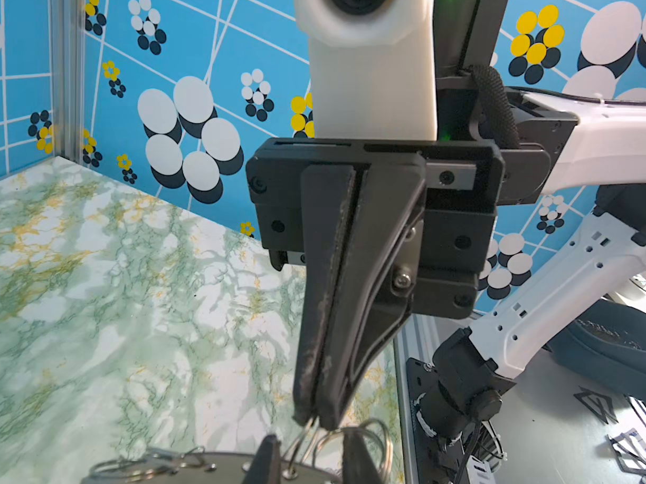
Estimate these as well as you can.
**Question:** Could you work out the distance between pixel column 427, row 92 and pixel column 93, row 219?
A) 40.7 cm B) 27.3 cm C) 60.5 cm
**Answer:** C

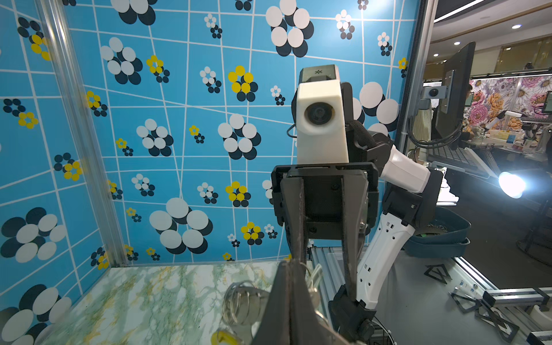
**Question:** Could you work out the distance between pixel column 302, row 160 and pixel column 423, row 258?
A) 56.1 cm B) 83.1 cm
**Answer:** B

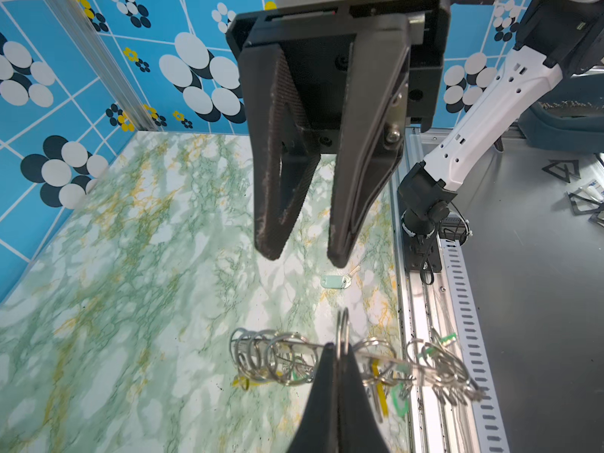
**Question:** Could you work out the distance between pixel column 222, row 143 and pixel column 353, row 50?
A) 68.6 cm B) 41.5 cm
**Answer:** A

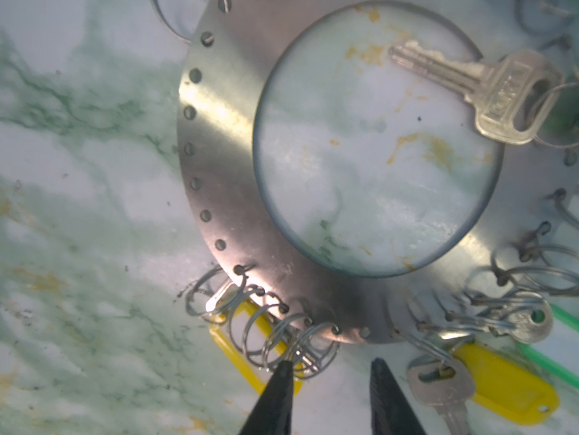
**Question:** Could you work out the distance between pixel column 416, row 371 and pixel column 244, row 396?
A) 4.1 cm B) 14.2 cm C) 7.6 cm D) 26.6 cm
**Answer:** C

